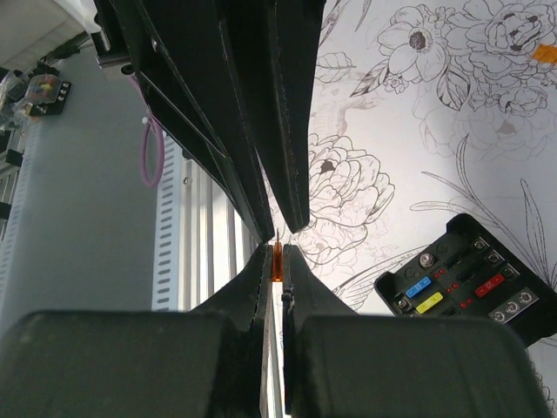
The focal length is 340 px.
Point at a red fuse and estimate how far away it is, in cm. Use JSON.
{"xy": [498, 279], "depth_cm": 21.9}
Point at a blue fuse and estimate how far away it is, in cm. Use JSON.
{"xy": [426, 280], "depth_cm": 23.8}
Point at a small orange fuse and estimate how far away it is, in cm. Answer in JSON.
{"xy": [277, 248], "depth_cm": 13.4}
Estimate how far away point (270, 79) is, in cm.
10.9
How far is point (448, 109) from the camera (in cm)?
30.2
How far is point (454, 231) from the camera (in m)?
0.254
